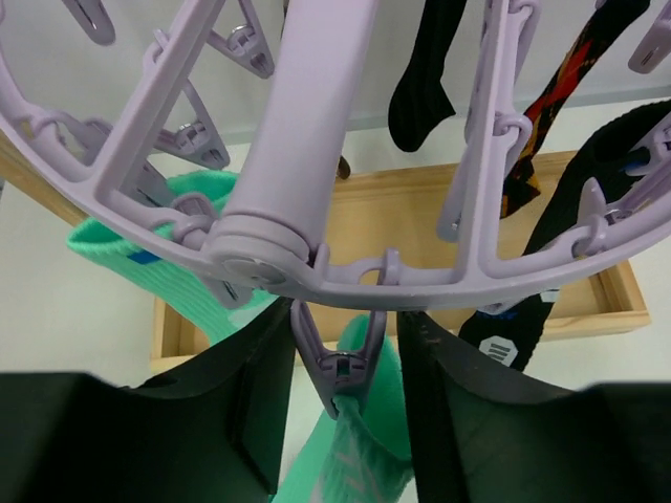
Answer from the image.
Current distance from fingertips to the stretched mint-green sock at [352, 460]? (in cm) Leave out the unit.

5.1

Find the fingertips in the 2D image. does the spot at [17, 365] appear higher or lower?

lower

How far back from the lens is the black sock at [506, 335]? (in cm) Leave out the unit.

43.5

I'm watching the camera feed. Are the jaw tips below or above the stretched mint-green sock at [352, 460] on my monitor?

above

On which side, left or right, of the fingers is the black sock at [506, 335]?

right

